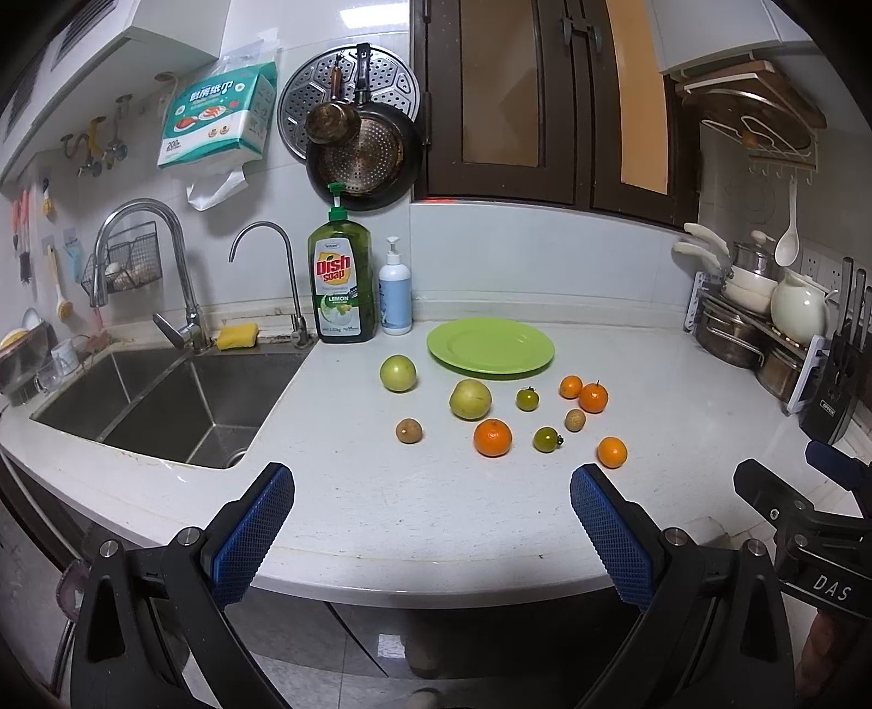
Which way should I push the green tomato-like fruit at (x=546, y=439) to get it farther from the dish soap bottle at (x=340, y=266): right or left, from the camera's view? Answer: right
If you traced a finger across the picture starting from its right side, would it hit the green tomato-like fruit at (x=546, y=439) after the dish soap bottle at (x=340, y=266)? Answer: no
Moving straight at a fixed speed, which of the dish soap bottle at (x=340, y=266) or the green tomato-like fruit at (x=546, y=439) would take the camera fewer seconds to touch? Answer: the green tomato-like fruit
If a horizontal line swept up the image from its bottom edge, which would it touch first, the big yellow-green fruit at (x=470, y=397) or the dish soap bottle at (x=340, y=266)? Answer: the big yellow-green fruit
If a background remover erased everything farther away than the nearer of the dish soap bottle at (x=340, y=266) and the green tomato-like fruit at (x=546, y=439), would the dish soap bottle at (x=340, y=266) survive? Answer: no
